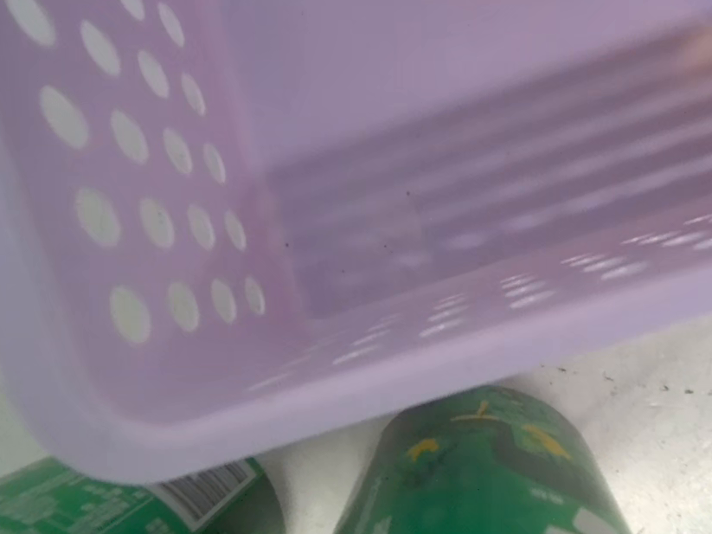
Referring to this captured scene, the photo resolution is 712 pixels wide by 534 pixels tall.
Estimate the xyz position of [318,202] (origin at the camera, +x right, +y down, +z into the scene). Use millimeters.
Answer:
(-8, -15, 159)

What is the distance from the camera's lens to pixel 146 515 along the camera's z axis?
0.118m

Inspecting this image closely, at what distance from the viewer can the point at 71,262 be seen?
8.7cm

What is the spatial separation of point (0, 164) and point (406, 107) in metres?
0.095

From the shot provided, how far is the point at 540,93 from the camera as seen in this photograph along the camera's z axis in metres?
0.147

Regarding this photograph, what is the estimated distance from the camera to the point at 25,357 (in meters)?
0.083

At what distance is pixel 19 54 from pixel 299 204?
76mm

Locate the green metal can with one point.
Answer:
[472,515]

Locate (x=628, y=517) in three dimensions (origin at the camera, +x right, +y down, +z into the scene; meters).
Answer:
(0.076, 0.065, 0.147)

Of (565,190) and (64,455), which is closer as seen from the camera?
(64,455)

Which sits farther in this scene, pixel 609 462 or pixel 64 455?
pixel 609 462

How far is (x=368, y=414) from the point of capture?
8.0 cm

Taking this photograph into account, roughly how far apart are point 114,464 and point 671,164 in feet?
0.449

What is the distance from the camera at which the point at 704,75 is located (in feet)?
0.458

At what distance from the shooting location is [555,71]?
0.146 meters

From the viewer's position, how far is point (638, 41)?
14.2cm

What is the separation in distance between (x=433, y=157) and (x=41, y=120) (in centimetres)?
8.9

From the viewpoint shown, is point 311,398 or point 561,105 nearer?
point 311,398
